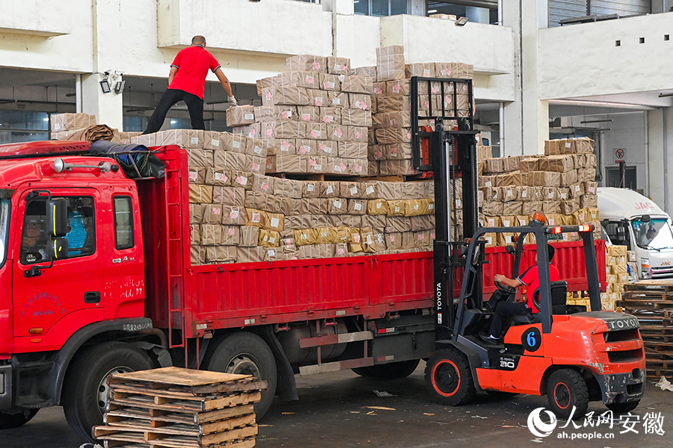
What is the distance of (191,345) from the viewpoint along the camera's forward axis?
8.95 m

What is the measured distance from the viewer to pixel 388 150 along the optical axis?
1129 centimetres

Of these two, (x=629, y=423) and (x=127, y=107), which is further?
(x=127, y=107)

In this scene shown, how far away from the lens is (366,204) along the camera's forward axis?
34.6 feet

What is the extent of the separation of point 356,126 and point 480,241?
2.06 m

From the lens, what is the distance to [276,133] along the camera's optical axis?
33.4ft

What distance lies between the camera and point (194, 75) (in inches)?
438

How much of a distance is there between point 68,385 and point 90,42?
1044 cm

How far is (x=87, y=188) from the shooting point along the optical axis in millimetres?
8109

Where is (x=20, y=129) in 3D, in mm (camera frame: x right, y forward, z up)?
(-7254, 20203, 2172)

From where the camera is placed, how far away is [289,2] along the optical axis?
1908cm

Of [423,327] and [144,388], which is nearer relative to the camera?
[144,388]

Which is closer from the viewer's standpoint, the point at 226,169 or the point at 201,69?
the point at 226,169

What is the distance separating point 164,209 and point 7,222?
1628 mm

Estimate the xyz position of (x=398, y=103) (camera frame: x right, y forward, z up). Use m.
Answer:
(0.80, 11.31, 1.55)

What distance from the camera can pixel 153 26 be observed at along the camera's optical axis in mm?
17625

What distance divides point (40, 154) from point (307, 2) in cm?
1243

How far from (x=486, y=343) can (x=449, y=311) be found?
694 millimetres

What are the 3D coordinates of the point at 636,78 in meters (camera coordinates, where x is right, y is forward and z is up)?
(7.83, 22.94, 3.79)

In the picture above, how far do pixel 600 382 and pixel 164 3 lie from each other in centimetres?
1201

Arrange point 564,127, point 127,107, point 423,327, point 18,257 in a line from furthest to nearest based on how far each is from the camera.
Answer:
point 564,127 > point 127,107 > point 423,327 > point 18,257

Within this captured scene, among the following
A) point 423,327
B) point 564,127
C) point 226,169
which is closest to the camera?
point 226,169

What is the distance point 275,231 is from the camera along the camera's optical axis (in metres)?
9.59
